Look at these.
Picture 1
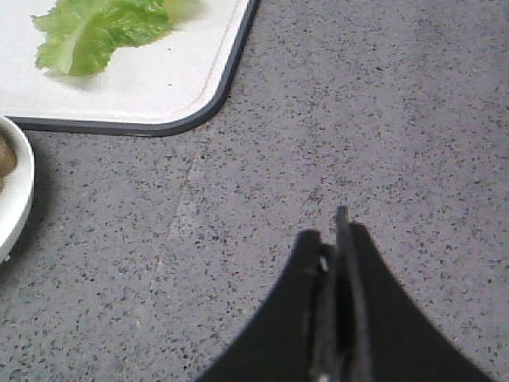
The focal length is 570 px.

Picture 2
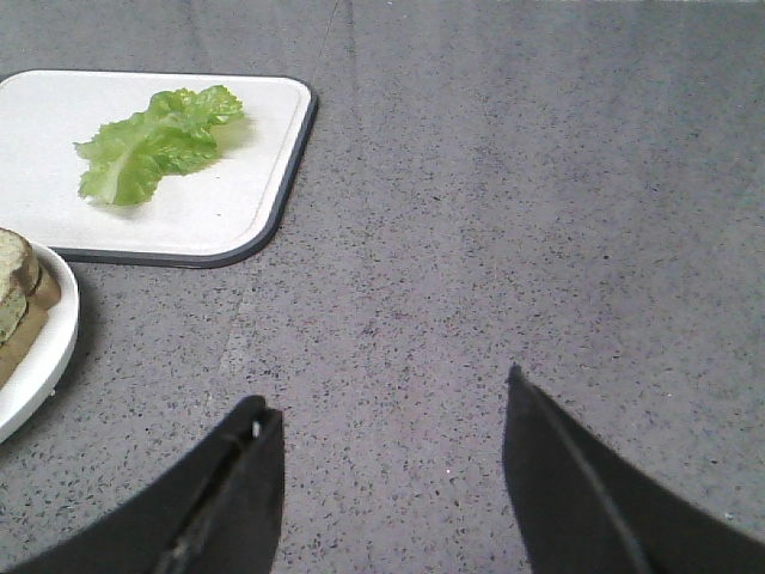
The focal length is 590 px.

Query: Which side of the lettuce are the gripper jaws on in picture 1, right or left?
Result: right
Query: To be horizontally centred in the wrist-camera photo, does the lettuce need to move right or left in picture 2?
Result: right
